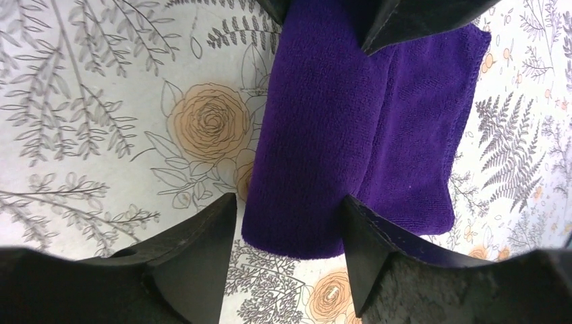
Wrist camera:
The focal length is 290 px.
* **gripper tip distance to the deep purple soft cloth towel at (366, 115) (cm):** 5.7
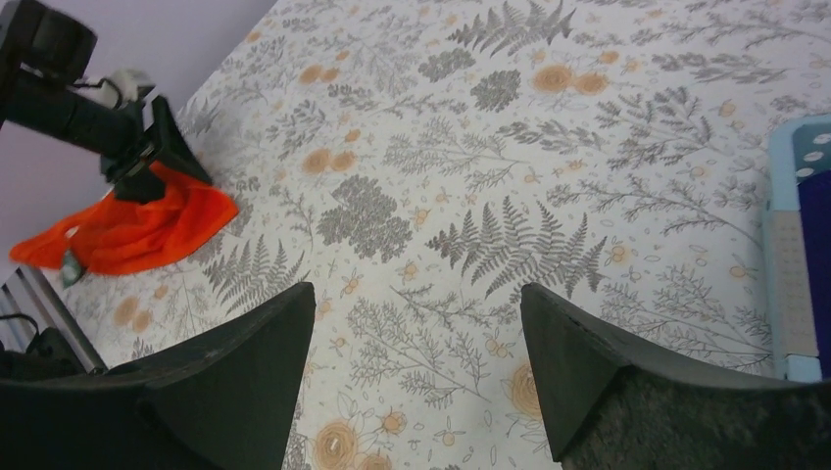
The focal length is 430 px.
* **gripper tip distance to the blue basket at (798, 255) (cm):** 20.5
